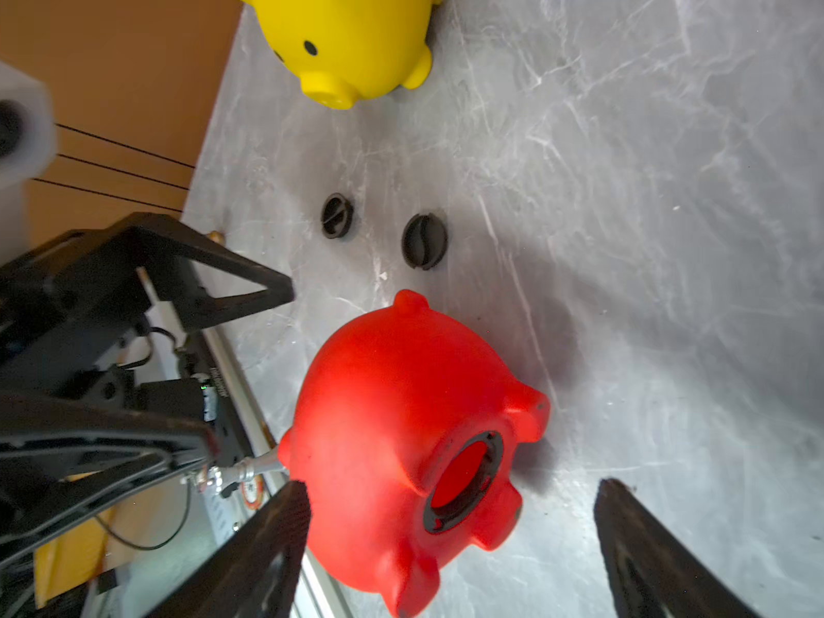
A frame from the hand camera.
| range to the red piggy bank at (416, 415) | 5.0 inches |
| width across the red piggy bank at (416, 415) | 4.5 inches |
